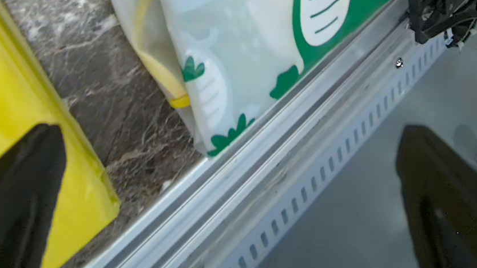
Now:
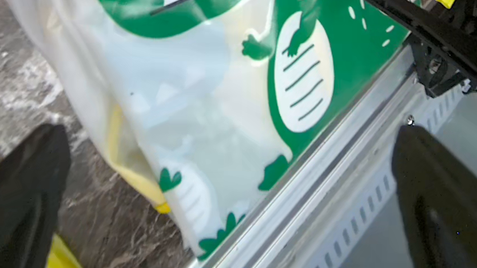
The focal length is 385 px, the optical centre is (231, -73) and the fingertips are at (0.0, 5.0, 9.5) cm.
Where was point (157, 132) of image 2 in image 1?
[188, 18]
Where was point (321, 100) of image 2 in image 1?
[336, 18]
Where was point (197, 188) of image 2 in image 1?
[216, 83]
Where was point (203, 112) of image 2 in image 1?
[232, 6]
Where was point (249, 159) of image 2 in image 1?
[265, 64]
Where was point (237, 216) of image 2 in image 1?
[247, 119]
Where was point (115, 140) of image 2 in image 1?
[140, 27]
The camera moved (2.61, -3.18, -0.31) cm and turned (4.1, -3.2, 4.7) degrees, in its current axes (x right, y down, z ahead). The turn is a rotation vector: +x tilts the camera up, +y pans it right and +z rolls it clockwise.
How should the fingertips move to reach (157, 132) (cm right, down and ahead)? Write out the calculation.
Match in image 1: (188, 18)
Lens distortion: small, but non-square pixels can throw off triangulation
Depth by eye ≈ 16.3 cm
Right of the camera ≈ -3.1 cm
Down from the camera ≈ 8.1 cm
Offset = (right, down, depth) - fingertips = (-3.1, 8.1, 16.3) - (0.0, 5.0, 9.5) = (-3.1, 3.1, 6.8) cm
Between the fingers? no
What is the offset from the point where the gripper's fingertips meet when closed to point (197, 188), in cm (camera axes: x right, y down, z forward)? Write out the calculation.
Match in image 1: (216, 83)
Lens distortion: small, but non-square pixels can throw off triangulation
Depth by eye ≈ 17.9 cm
Right of the camera ≈ -1.6 cm
Down from the camera ≈ 11.4 cm
Offset = (right, down, depth) - fingertips = (-1.6, 11.4, 17.9) - (0.0, 5.0, 9.5) = (-1.6, 6.4, 8.4) cm
Between the fingers? no
